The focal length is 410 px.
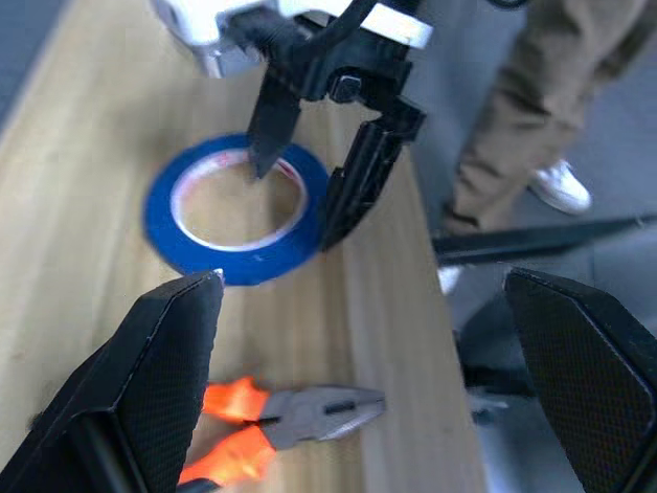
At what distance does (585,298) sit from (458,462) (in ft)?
0.42

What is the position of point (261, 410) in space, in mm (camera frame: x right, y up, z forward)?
(-29, -71, 177)

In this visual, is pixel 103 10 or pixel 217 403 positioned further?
pixel 103 10

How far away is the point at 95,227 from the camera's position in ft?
0.78

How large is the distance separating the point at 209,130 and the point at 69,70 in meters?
0.14

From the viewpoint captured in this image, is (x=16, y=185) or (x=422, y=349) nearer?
(x=422, y=349)

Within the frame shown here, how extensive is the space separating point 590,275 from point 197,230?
0.29 meters

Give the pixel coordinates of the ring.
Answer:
(239, 209)

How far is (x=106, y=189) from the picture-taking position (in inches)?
9.96

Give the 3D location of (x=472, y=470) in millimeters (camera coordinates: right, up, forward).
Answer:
(61, -95, 173)

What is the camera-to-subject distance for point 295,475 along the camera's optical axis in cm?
17.1

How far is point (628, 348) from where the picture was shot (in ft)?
0.21

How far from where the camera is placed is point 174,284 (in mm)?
85

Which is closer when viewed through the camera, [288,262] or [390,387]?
[390,387]

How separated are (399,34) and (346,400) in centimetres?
15.7

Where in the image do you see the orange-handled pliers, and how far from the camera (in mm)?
(286, 413), 177 mm

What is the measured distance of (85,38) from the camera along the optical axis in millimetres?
341

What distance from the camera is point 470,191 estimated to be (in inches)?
36.70

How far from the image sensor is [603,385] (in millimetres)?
67
